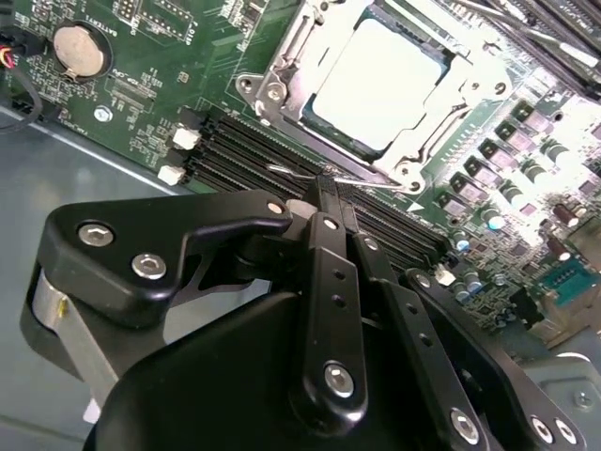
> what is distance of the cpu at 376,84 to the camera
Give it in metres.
0.153
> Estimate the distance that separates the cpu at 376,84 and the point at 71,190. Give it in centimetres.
13.4
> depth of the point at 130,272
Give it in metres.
0.068
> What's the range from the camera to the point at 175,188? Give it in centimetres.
18.9
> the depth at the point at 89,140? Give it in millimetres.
180
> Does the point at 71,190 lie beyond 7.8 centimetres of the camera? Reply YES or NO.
YES.
